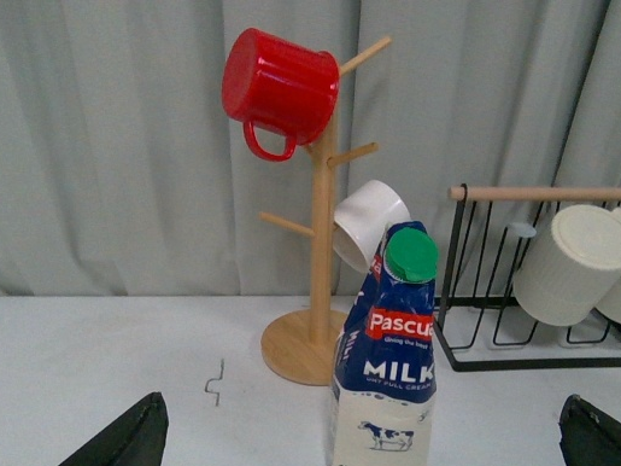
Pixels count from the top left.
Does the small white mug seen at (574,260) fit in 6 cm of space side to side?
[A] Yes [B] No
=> B
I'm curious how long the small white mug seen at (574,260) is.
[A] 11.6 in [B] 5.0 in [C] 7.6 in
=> B
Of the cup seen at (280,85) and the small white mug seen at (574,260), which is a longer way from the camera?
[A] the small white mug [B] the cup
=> A
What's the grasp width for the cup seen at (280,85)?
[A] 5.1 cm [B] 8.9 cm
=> B
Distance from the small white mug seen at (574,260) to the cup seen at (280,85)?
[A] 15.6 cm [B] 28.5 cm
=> B
